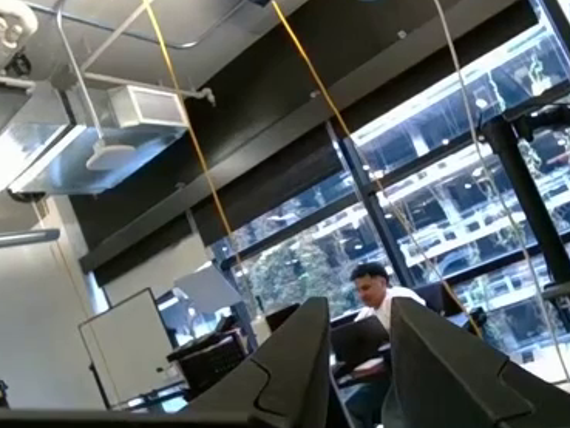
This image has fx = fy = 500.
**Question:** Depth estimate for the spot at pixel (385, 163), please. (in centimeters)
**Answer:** 334.6 centimeters

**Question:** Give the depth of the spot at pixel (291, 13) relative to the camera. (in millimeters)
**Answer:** 3189 millimeters

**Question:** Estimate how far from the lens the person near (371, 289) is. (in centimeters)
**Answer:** 290.4 centimeters

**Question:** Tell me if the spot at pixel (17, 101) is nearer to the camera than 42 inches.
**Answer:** No

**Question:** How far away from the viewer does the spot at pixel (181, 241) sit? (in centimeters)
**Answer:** 412.7 centimeters

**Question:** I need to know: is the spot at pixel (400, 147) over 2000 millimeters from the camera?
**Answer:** Yes

